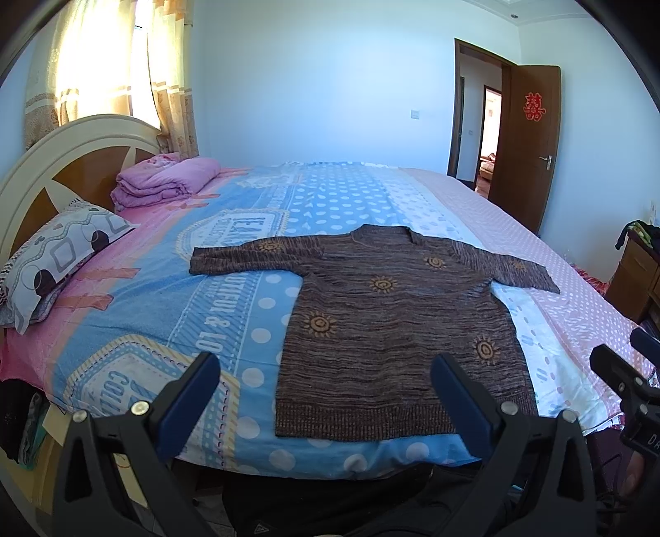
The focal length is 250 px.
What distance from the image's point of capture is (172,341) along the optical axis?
0.339 meters

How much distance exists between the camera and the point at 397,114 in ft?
6.478

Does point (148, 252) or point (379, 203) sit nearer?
point (148, 252)

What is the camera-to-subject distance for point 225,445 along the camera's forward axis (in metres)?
0.238

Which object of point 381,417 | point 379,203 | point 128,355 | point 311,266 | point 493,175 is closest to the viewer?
point 381,417

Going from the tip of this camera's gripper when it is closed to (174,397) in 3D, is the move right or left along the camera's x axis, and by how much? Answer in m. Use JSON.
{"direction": "left", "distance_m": 0.051}

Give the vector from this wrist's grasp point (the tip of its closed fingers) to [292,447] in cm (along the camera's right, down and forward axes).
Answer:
(-3.4, 15.9, 11.6)

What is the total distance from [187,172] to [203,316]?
0.968 meters

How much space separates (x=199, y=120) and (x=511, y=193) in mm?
3414

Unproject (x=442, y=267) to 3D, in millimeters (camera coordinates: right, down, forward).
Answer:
(266, -31, 512)

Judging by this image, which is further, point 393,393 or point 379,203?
point 379,203

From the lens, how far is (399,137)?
2.111 metres

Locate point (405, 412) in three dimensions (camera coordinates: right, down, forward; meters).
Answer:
(0.104, 0.163, 0.273)

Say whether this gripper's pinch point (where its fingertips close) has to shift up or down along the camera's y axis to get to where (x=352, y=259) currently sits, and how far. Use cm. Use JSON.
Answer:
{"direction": "up", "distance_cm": 8.2}

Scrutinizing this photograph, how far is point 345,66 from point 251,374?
8.377ft

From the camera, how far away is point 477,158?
3.473 meters

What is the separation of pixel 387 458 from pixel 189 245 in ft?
2.110

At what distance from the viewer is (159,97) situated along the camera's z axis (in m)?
0.992

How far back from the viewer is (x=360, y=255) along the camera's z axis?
1.802ft

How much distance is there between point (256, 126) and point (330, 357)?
2414 mm

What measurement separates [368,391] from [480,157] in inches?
190.42

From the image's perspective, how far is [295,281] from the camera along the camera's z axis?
0.480 m

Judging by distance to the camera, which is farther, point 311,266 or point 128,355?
point 311,266

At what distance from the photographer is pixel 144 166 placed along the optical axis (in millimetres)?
985

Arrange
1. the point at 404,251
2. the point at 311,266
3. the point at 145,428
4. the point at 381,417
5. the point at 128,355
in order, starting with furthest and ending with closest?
1. the point at 404,251
2. the point at 311,266
3. the point at 128,355
4. the point at 381,417
5. the point at 145,428

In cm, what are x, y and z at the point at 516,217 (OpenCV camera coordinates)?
(215.5, -70.2, 211.6)

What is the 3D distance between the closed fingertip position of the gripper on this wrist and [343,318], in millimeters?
271
